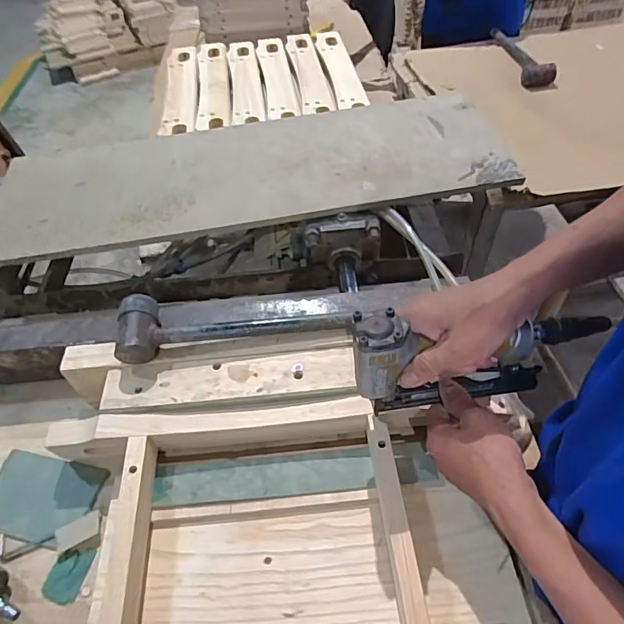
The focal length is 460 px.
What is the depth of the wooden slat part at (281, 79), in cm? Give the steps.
Opposite edges: (270, 38), (284, 118)
Physical span ~ 18.7 cm
Apparent span = sqrt((284 - 270)**2 + (118 - 38)**2) = 81 px
Depth = focal length * physical span / apparent span = 460 * 18.7 / 81 = 106.2 cm
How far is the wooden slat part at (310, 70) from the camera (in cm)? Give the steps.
Opposite edges: (299, 34), (320, 112)
Physical span ~ 18.5 cm
Apparent span = sqrt((320 - 299)**2 + (112 - 34)**2) = 81 px
Depth = focal length * physical span / apparent span = 460 * 18.5 / 81 = 105.1 cm
